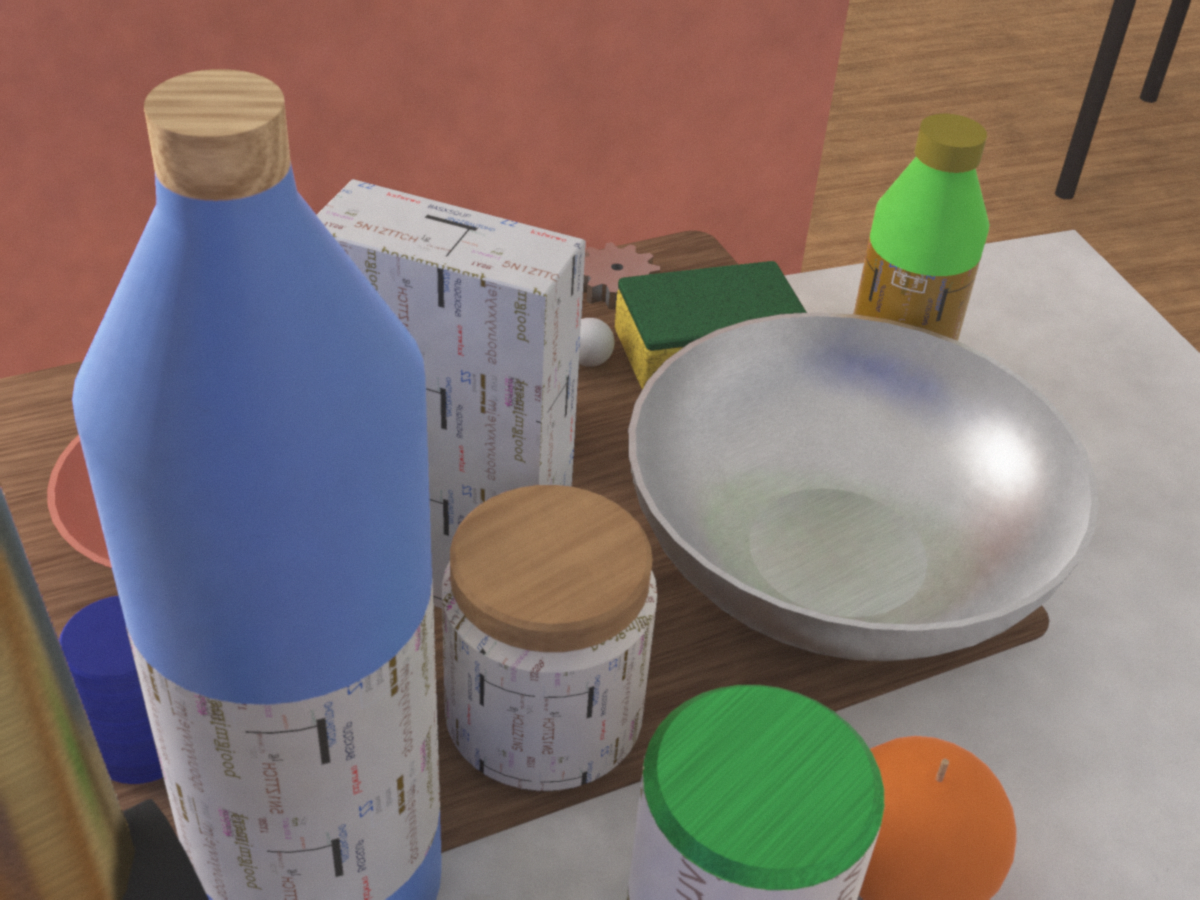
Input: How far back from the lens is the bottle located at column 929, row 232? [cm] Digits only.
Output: 66.1
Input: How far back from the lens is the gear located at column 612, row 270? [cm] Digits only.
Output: 79.8
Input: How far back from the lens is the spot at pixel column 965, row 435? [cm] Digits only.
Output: 68.2
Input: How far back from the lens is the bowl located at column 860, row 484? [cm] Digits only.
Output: 68.9
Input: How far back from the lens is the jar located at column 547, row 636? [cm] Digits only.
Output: 49.5
